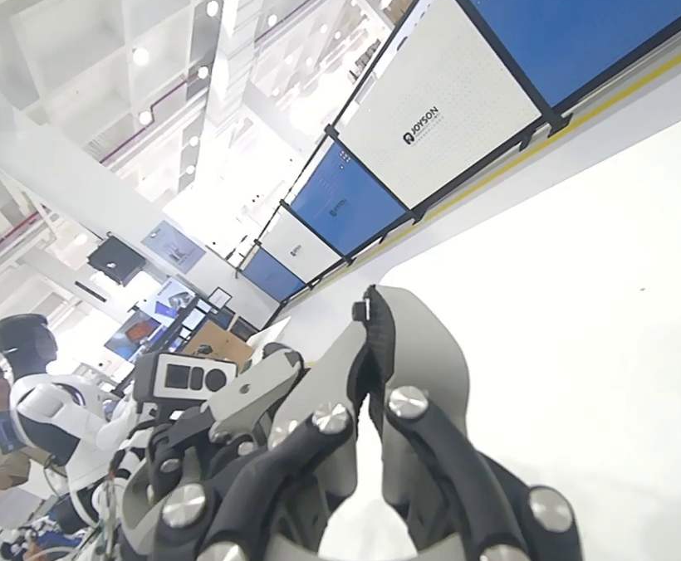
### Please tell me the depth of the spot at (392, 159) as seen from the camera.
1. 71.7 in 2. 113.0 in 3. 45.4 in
2.

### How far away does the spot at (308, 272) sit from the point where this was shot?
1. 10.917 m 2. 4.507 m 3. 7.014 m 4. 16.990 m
2.

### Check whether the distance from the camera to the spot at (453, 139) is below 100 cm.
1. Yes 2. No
2.

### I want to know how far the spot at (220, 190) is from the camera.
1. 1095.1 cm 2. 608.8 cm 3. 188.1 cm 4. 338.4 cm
2.

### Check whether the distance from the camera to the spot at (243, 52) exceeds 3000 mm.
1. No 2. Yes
2.

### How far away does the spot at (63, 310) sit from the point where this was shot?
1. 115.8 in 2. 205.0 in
2.

